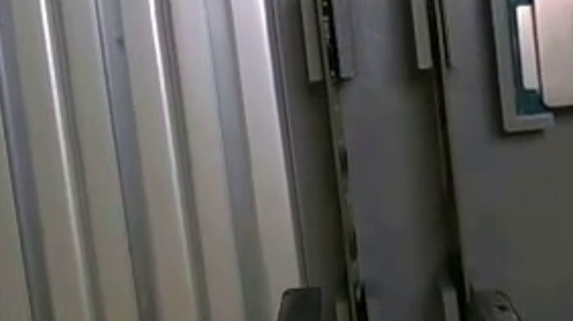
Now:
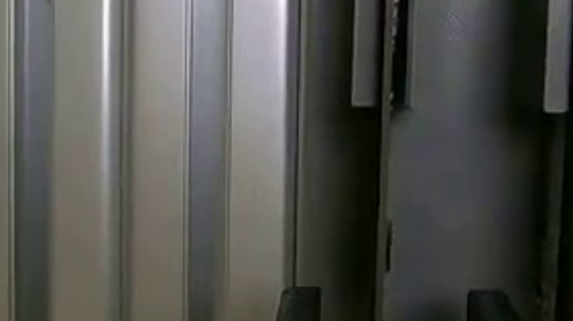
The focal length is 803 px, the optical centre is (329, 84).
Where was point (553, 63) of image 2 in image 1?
[420, 41]
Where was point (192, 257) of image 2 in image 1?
[231, 191]
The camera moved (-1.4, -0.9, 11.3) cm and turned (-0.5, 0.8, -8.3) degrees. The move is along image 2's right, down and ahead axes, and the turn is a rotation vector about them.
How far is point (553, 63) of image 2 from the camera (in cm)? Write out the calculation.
In image 1: (420, 41)
Lens distortion: small
With the camera's turn undone = (420, 41) rotated by (0.5, -0.8, 8.3) degrees = (414, 47)
Shift in x = 414 - 553 = -139 px
Pixels from centre = 414 - 329 = 85 px
Depth = (focal length * move right - pixels from centre * move ahead) / shift = (803 * (-1.4) - 85 * 11.3) / (-139) = (-1124.2 - 960.5) / (-139) = -2084.7 / (-139) = 15.0 cm
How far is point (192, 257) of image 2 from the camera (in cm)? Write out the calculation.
In image 1: (231, 191)
Lens distortion: small
With the camera's turn undone = (231, 191) rotated by (0.5, -0.8, 8.3) degrees = (206, 168)
Shift in y = 168 - 257 = -89 px
Pixels from centre = 168 - 84 = 84 px
Depth = (focal length * move down - pixels from centre * move ahead) / shift = (803 * (-0.9) - 84 * 11.3) / (-89) = (-722.7 - 949.2) / (-89) = -1671.9 / (-89) = 18.8 cm
